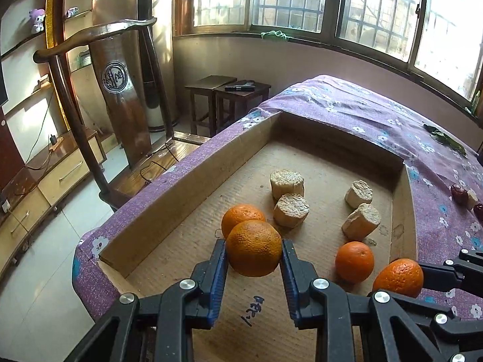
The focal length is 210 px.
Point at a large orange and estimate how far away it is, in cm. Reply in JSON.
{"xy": [238, 213], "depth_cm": 15.0}
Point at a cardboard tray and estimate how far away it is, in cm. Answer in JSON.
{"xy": [266, 358], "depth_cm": 10.2}
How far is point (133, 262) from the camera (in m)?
0.14
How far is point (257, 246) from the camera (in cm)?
10.1
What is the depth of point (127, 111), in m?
0.53
